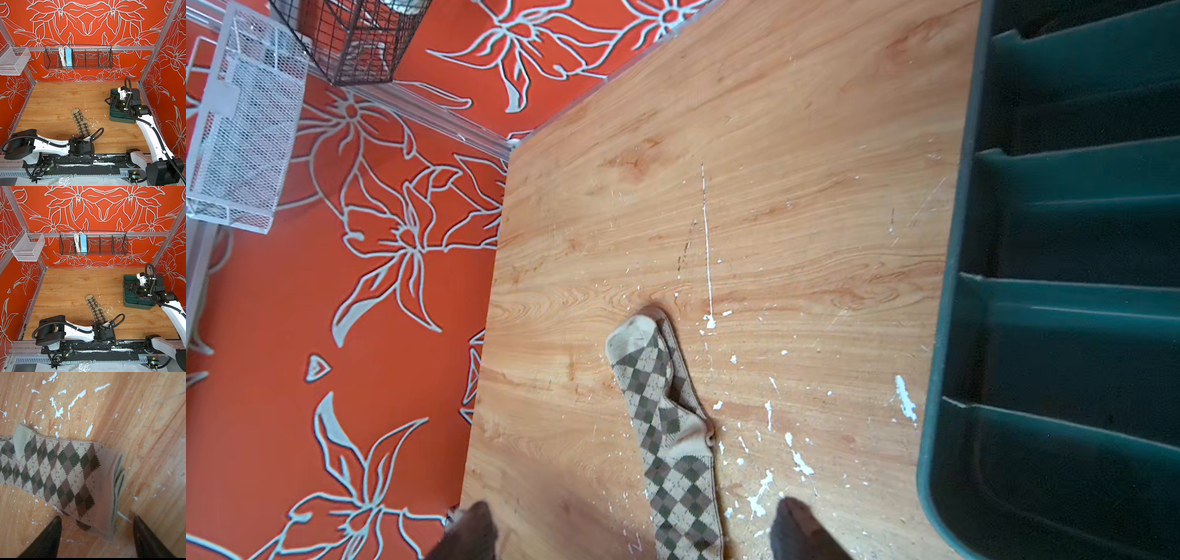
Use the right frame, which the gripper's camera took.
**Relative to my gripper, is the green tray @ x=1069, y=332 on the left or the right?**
right

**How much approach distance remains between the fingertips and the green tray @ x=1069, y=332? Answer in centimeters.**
12.1

